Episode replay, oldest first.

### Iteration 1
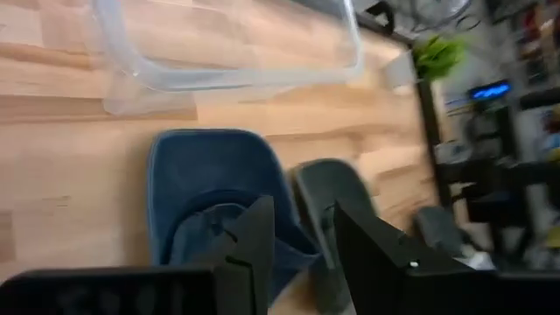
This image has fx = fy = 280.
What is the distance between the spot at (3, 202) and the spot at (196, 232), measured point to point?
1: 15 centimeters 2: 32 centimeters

1


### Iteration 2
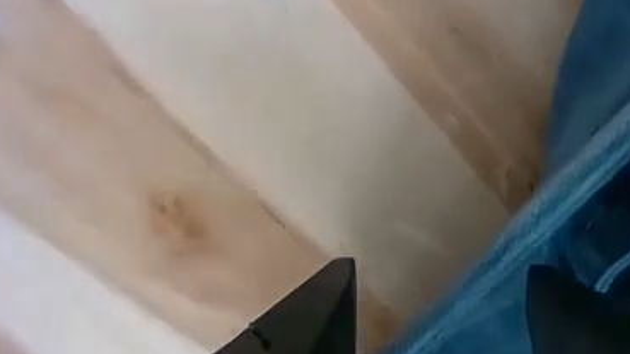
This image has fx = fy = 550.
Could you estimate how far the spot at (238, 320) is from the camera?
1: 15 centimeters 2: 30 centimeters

1

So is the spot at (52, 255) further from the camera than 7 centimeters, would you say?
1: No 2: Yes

2

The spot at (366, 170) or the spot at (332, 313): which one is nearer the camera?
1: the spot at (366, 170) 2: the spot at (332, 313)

2

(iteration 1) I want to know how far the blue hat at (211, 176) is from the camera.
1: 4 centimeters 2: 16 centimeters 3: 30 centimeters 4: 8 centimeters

3


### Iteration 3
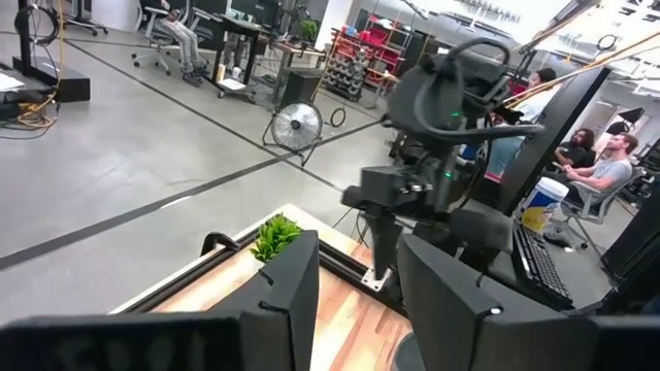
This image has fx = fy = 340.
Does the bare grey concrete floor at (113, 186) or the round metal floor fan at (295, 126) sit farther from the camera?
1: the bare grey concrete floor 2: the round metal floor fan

2

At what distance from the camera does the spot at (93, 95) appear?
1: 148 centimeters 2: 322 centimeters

2


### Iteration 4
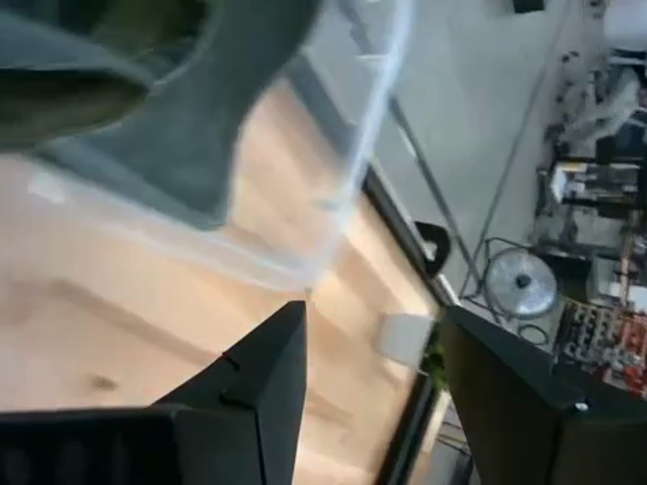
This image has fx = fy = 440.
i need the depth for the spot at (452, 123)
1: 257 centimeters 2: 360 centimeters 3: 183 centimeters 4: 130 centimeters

1

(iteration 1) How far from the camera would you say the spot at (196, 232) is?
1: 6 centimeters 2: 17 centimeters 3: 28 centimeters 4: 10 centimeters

3

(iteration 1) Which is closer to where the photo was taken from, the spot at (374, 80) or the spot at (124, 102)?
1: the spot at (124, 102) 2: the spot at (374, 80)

1

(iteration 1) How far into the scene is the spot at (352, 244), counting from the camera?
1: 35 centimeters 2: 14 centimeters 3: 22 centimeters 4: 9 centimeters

4

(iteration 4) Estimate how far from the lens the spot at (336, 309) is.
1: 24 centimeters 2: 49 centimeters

2

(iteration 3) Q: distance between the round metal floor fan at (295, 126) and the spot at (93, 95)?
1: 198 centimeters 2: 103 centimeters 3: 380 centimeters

1

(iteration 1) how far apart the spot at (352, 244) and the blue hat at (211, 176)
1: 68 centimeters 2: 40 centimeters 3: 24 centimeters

3

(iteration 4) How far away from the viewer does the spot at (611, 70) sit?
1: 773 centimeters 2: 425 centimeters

2

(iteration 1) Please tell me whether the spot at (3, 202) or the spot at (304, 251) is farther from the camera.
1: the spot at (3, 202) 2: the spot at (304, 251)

2

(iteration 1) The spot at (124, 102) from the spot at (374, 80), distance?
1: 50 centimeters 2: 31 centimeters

1

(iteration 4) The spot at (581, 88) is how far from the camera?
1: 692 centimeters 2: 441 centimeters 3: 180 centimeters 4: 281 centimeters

2

